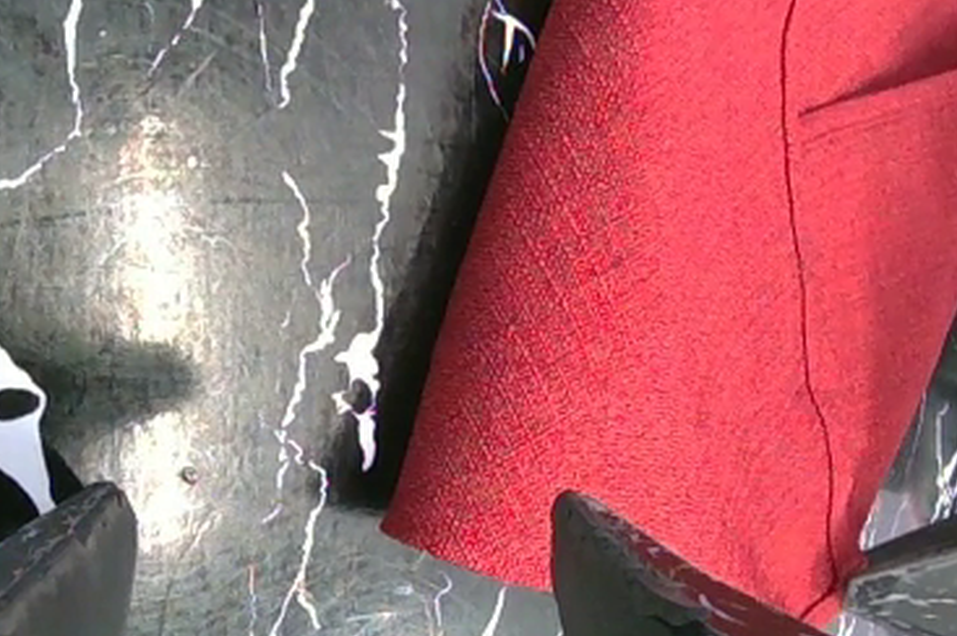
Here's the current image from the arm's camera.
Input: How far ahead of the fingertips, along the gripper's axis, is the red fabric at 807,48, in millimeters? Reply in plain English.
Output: Ignoring sideways offset, the red fabric at 807,48 is ahead of the fingertips along the gripper's pointing direction by 150 mm.
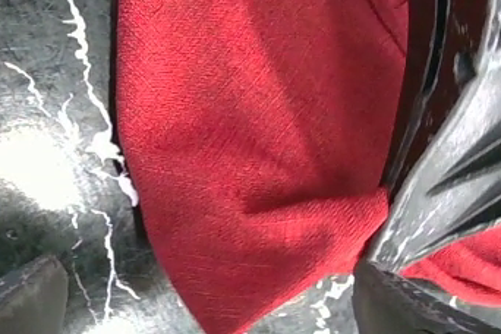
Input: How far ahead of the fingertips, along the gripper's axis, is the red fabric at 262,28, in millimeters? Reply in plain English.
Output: Ignoring sideways offset, the red fabric at 262,28 is ahead of the fingertips along the gripper's pointing direction by 97 mm.
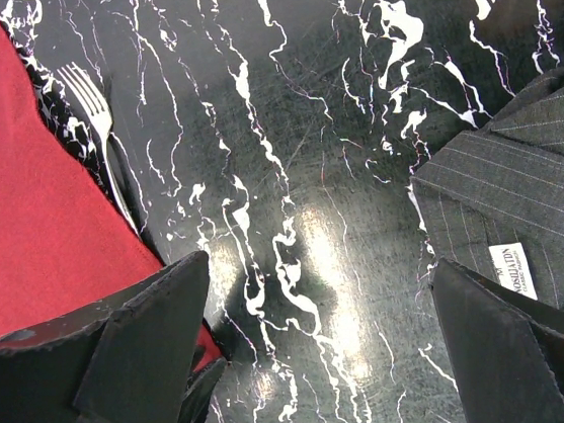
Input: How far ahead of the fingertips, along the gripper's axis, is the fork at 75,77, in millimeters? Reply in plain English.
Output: Ignoring sideways offset, the fork at 75,77 is ahead of the fingertips along the gripper's pointing direction by 253 mm.
